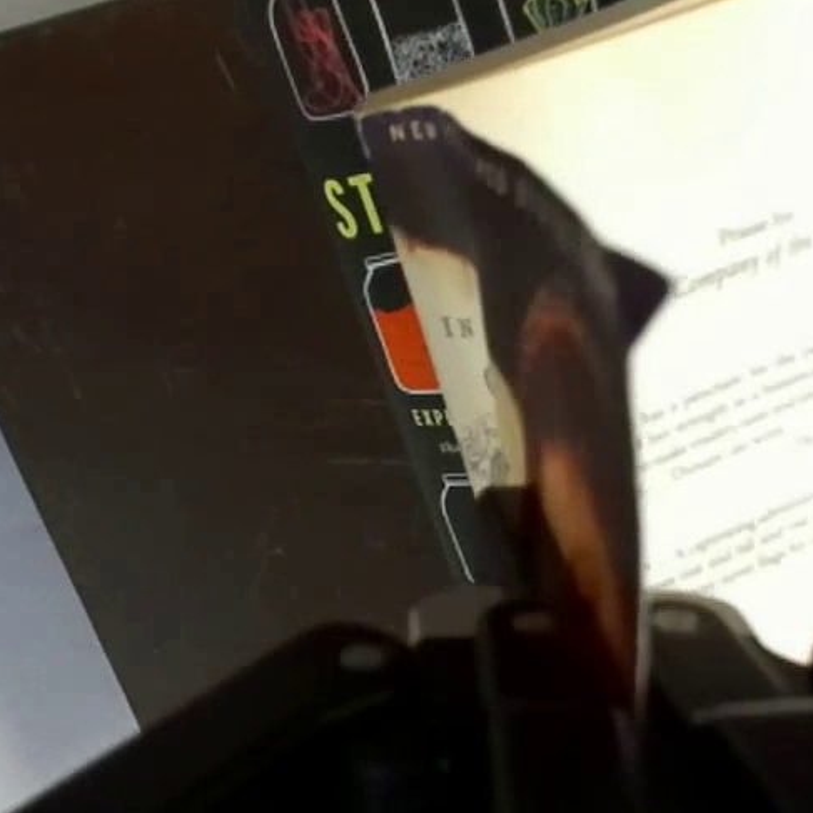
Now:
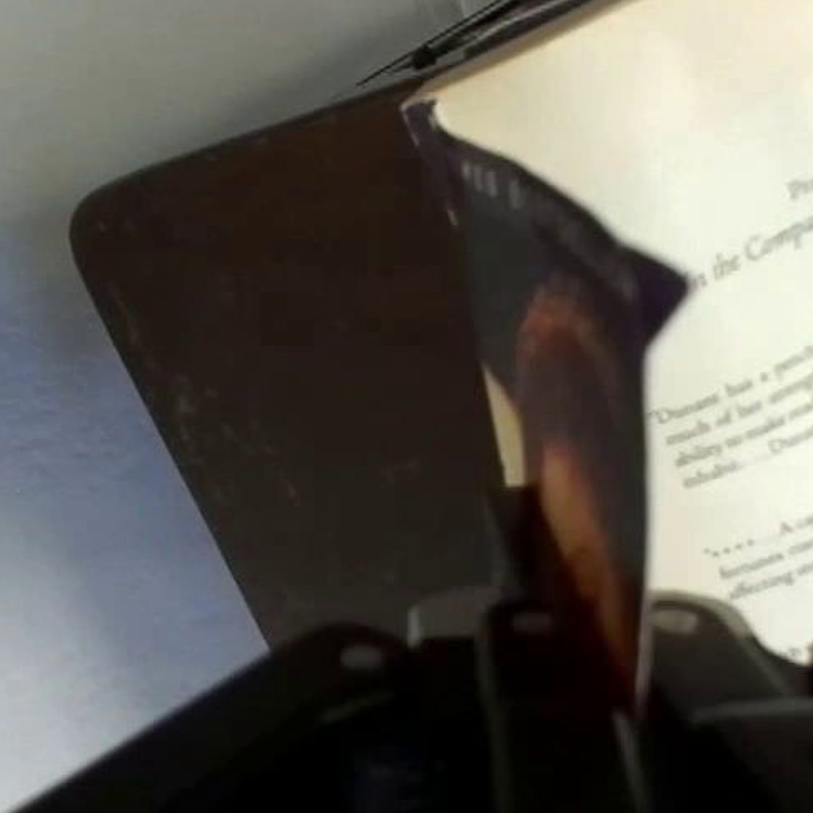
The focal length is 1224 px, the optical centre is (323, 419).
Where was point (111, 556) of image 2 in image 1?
out of view
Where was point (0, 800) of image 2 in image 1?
out of view
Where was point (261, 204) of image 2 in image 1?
[47, 97]
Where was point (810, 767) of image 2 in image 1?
on the gripper
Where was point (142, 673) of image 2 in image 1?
out of view
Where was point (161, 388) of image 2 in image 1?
out of view
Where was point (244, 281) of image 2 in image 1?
[32, 175]
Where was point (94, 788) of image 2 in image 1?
on the gripper
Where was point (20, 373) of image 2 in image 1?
out of view
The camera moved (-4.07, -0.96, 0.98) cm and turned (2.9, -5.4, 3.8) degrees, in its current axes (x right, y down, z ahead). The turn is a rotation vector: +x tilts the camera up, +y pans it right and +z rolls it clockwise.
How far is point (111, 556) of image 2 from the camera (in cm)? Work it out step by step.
In image 1: out of view, so can't triangulate
Depth by eye ≈ 82.4 cm
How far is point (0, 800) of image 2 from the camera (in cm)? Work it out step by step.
In image 1: out of view, so can't triangulate
Depth by eye ≈ 75.0 cm
